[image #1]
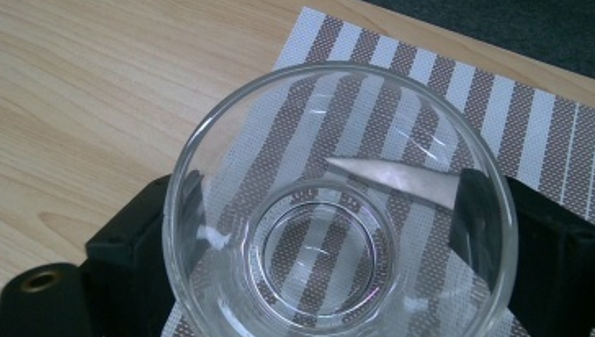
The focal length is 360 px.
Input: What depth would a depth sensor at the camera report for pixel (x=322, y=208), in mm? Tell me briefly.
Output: 164 millimeters from the camera.
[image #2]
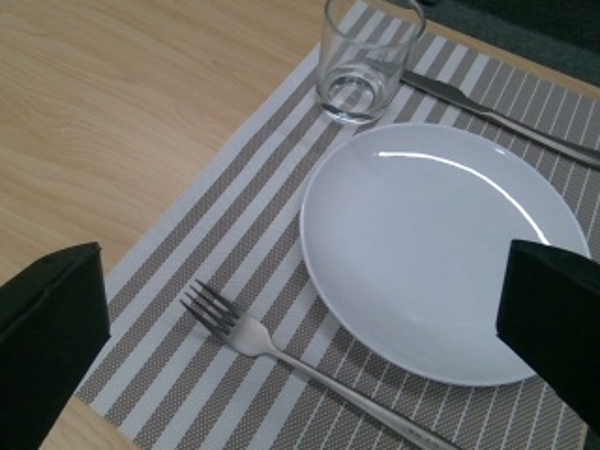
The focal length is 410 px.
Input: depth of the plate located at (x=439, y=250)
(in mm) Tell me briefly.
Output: The depth is 306 millimeters.
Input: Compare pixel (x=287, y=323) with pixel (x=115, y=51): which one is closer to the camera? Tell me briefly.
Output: Pixel (x=287, y=323), it seems.
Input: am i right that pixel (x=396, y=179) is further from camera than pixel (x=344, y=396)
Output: Yep
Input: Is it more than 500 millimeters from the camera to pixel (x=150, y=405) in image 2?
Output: Nope
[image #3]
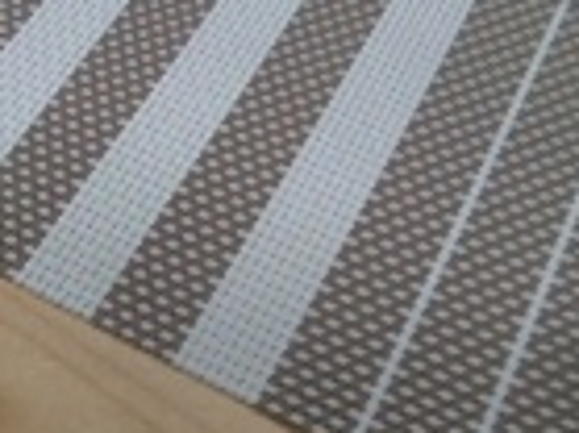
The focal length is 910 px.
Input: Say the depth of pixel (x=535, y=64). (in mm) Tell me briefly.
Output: Maybe 142 millimeters.
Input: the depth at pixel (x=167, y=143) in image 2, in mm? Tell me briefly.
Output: 329 millimeters from the camera.
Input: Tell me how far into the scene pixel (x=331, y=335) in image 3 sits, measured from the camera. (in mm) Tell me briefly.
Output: About 114 millimeters.
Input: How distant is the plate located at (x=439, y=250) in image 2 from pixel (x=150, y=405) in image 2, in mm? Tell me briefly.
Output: It's about 221 millimeters.
